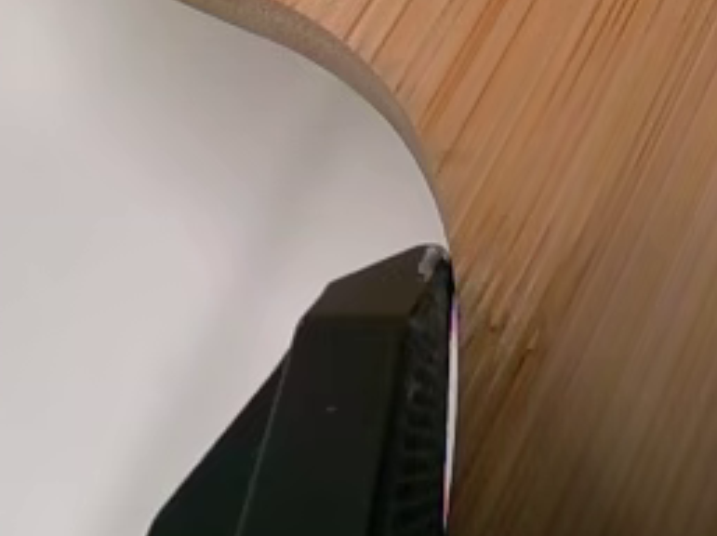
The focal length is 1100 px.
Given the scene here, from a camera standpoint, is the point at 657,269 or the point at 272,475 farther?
the point at 657,269

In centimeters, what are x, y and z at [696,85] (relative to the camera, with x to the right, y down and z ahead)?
(3.2, -1.7, 10.1)

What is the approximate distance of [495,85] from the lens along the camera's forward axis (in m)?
0.10

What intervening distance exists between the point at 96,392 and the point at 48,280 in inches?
0.81

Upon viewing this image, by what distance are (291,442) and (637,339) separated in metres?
0.04

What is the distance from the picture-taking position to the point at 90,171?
0.628ft

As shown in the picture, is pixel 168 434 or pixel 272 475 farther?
pixel 168 434

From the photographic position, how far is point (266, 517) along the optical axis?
0.07 metres

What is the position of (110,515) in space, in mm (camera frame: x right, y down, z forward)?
(-35, 35, 170)

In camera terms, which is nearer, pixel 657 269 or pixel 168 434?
pixel 657 269

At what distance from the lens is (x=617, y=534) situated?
0.09m

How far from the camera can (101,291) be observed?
7.24 inches

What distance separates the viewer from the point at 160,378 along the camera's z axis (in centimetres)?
17.9

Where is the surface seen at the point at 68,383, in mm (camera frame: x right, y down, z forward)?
(-43, 17, 178)

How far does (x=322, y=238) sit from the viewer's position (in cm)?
18.9

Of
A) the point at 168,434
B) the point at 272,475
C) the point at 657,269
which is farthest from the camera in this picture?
the point at 168,434

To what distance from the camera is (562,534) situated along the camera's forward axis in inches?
3.47

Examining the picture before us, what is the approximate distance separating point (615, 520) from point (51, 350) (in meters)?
0.11

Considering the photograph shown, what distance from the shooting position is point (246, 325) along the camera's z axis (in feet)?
0.60

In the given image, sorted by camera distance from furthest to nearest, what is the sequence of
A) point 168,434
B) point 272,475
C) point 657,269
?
point 168,434
point 657,269
point 272,475

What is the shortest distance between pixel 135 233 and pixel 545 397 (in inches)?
4.36

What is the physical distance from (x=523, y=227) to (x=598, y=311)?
0.40 inches
